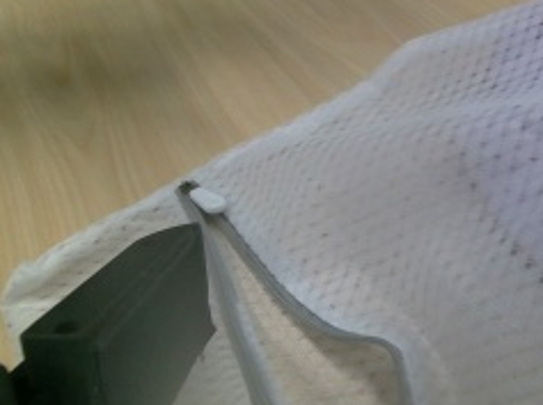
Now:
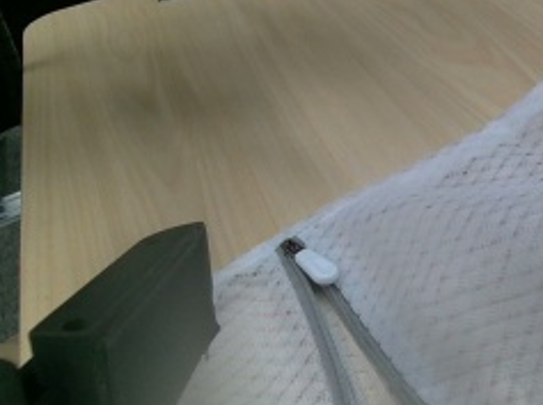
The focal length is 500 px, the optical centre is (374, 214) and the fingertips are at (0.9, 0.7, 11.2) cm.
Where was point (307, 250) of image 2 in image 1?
[201, 188]
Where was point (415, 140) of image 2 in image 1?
[301, 102]
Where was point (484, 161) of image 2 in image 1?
[351, 112]
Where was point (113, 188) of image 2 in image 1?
[29, 153]
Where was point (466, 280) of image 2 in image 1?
[335, 203]
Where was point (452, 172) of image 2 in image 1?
[325, 123]
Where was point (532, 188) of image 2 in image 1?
[388, 128]
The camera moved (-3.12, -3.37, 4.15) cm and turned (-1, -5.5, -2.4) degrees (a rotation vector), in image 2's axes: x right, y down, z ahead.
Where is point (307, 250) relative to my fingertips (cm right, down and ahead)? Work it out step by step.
Same point in image 1: (201, 188)
Lens distortion: small
Corrected for the turn = (201, 188) rotated by (1, 5.5, 2.4) degrees = (254, 174)
Parallax in y = 174 - 250 = -76 px
Pixels from centre = 174 - 214 = -40 px
Depth = (focal length * move down - pixels from centre * move ahead) / parallax = (500 * (-3.37) - (-40) * 4.15) / (-76) = (-1685 - (-166)) / (-76) = -1519 / (-76) = 20.0 cm
Right of the camera = (x - centre x) * depth / focal length = (307 - 374) * 20.0 / 500 = -2.7 cm
Down from the camera = (y - centre y) * depth / focal length = (250 - 214) * 20.0 / 500 = 1.4 cm
From the fingertips = (right, down, depth) - fingertips = (-2.7, 1.4, 20.0) - (0.9, 0.7, 11.2) = (-3.6, 0.7, 8.8) cm
Between the fingers? no
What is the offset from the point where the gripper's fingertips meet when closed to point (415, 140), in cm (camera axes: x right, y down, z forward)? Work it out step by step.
Same point in image 1: (301, 102)
Lens distortion: small
Corrected for the turn = (301, 102) rotated by (1, 5.5, 2.4) degrees = (354, 92)
Parallax in x = 354 - 415 = -61 px
Pixels from centre = 354 - 374 = -20 px
Depth = (focal length * move right - pixels from centre * move ahead) / parallax = (500 * (-3.12) - (-20) * 4.15) / (-61) = (-1560 - (-83)) / (-61) = -1477 / (-61) = 24.2 cm
Right of the camera = (x - centre x) * depth / focal length = (415 - 374) * 24.2 / 500 = 2.0 cm
Down from the camera = (y - centre y) * depth / focal length = (140 - 214) * 24.2 / 500 = -3.6 cm
From the fingertips = (right, down, depth) - fingertips = (2.0, -3.6, 24.2) - (0.9, 0.7, 11.2) = (1.1, -4.3, 13.0) cm
Between the fingers? no
